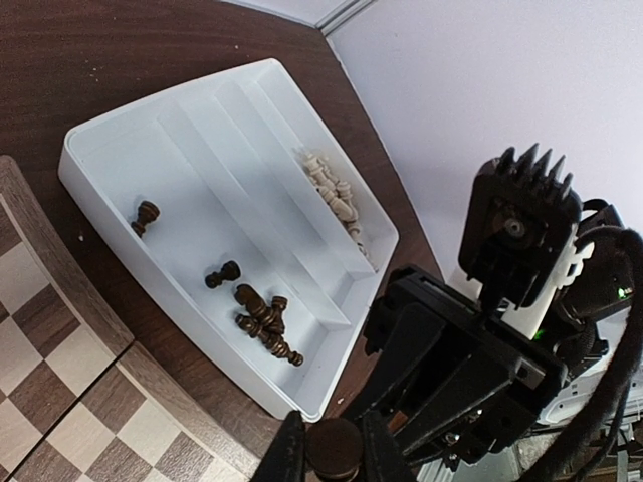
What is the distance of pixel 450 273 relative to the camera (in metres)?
0.642

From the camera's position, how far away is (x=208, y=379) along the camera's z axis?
22.7 centimetres

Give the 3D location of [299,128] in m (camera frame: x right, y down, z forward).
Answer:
(-0.037, -0.146, 0.384)

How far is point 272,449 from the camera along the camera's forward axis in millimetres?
70

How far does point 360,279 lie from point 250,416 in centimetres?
19.2

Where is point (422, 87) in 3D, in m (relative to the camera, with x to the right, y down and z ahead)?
(0.173, -0.308, 0.573)

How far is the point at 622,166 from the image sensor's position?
417 mm

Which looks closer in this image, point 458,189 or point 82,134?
point 82,134

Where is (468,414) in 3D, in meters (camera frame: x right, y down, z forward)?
(0.051, 0.060, 0.108)

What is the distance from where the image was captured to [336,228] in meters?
0.355

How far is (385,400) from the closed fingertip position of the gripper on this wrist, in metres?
0.031

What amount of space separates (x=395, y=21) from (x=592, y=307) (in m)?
0.625

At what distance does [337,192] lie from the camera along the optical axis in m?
0.392

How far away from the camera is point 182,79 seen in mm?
287

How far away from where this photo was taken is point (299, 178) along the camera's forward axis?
335 millimetres

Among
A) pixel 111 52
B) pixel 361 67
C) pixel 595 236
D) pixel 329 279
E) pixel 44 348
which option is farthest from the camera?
pixel 361 67

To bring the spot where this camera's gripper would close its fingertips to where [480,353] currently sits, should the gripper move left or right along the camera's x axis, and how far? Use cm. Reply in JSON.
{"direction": "right", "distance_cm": 5.8}

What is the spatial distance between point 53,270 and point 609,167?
0.711 metres

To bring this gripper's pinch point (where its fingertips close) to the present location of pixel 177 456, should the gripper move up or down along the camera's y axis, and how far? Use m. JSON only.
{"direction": "down", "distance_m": 0.072}

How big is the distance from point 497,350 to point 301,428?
88mm

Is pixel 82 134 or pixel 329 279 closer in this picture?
pixel 82 134

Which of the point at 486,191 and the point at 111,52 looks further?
the point at 111,52

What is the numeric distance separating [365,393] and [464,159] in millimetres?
560

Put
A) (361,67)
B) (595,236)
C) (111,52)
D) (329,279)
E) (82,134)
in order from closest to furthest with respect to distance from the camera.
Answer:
(595,236), (82,134), (111,52), (329,279), (361,67)

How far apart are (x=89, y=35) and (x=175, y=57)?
3.75 inches

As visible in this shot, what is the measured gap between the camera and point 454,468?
0.428m

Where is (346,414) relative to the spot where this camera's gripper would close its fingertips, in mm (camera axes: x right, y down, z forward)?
(4, 5, 18)
